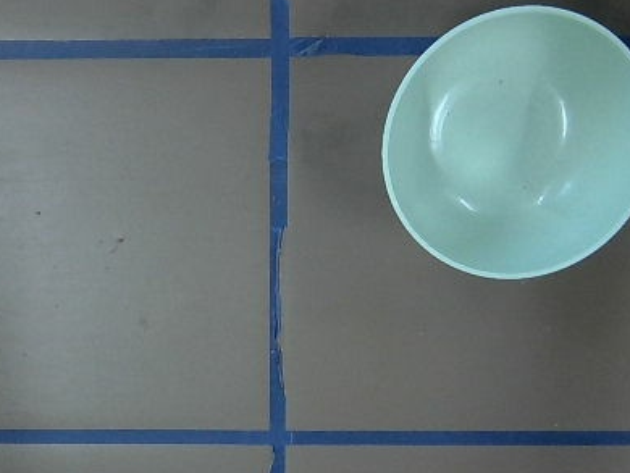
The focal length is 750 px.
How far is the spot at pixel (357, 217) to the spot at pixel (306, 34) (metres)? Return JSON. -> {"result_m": 0.107}
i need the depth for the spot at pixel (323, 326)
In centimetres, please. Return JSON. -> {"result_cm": 45.6}
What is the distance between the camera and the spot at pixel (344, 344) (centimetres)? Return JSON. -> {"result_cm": 45.9}
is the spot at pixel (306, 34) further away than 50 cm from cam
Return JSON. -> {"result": false}
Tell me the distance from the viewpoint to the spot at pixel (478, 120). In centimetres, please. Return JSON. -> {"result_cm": 42.0}
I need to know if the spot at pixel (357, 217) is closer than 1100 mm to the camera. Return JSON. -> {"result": true}
